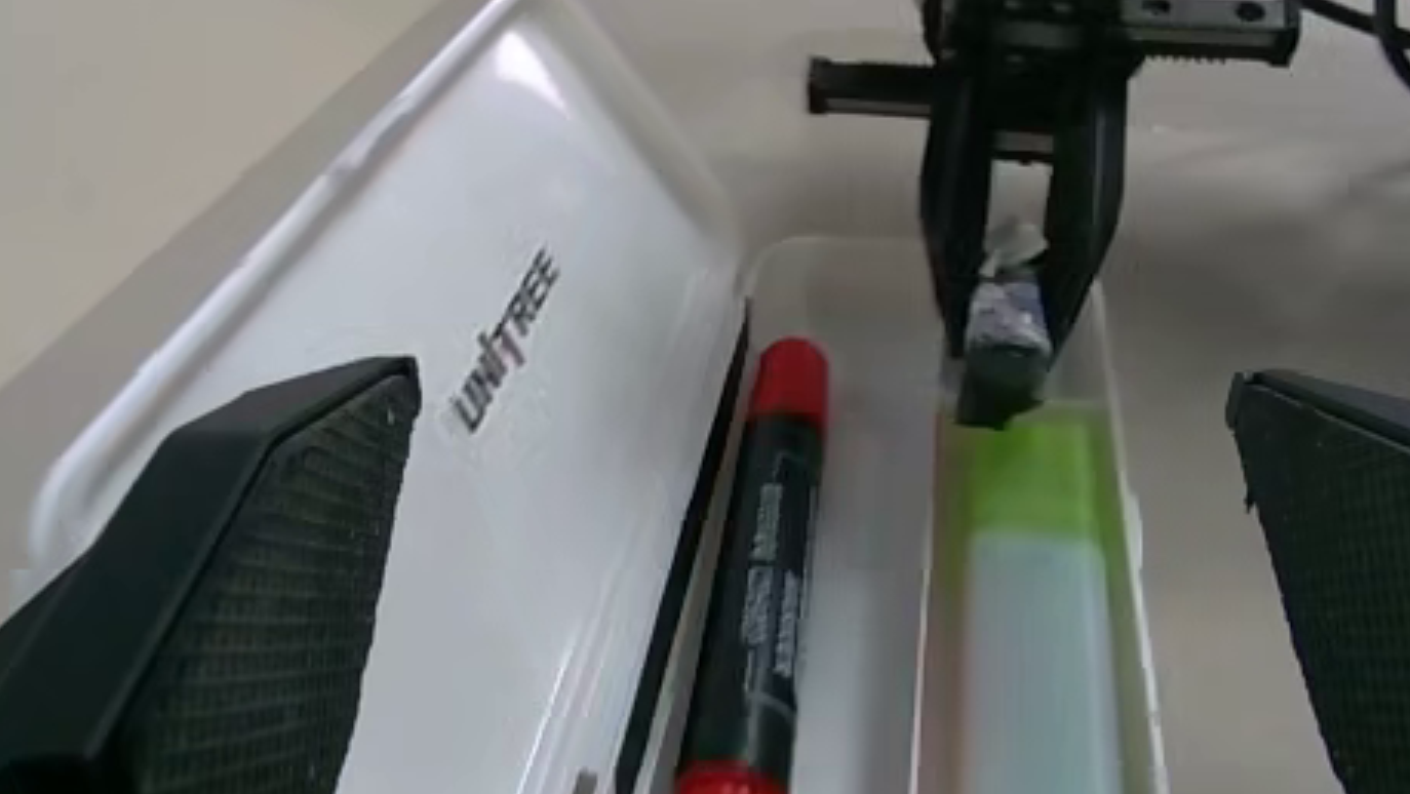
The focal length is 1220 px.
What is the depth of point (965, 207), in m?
0.246
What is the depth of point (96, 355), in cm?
30.1
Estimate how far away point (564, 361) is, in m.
0.237
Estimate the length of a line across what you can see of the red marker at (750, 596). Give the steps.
Real size ≈ 1.6 cm
Endpoints: (712, 592), (804, 602)
Apparent size = sqrt((804 - 712)^2 + (602 - 592)^2) = 93 px
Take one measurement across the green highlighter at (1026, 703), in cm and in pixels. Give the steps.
Real size ≈ 2.4 cm
Endpoints: (965, 703), (1115, 703)
Apparent size = 1115 - 965 = 150 px
